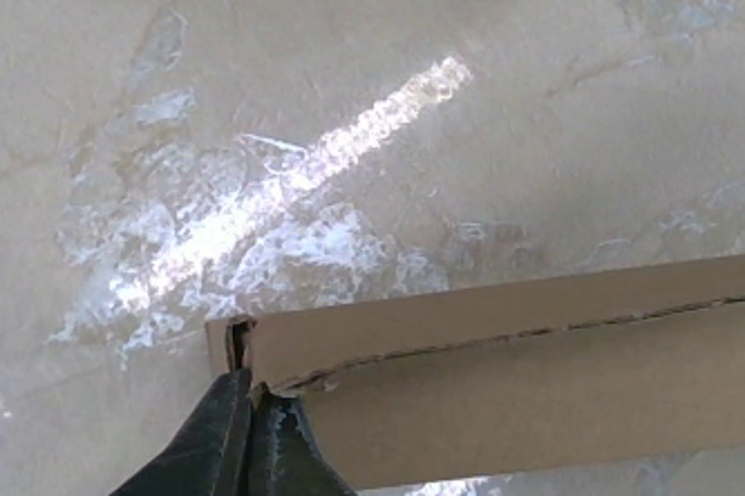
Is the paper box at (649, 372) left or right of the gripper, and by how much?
2.8 in to the right
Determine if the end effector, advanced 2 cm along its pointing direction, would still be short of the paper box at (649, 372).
no
